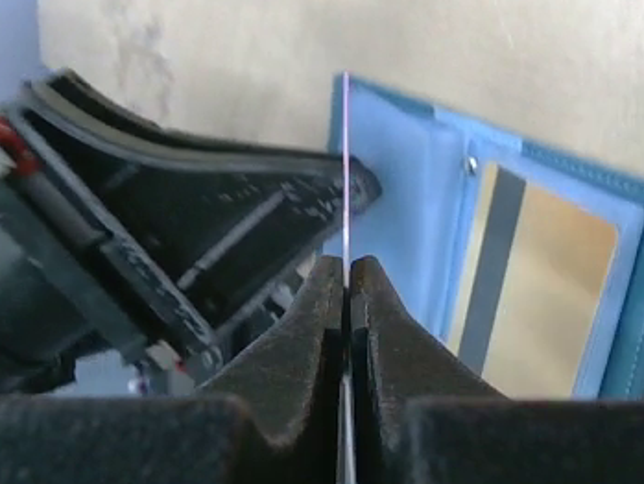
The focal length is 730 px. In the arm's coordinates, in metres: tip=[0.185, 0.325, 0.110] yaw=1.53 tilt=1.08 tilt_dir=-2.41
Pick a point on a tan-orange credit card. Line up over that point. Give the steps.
Tan-orange credit card: pixel (539, 252)
Going straight down, the gripper lands at: (616, 208)
Error right in the picture: about -0.025 m
Error up in the picture: about -0.019 m
Picture right, in the arm's axes = (cos(yaw), sin(yaw)) = (cos(1.53), sin(1.53)) = (0.041, 0.999)
Picture up, in the arm's axes = (-sin(yaw), cos(yaw)) = (-0.999, 0.041)
Move = error right * picture right + error up * picture up = -0.025 * (0.041, 0.999) + (-0.019) * (-0.999, 0.041) = (0.018, -0.026) m
New position = tip + move = (0.185, 0.325) + (0.018, -0.026) = (0.203, 0.299) m
Distance to move = sqrt(0.018^2 + (-0.026)^2) = 0.032 m
Lined up before moving (within 0.02 m)? 0.032 >= 0.02, so no
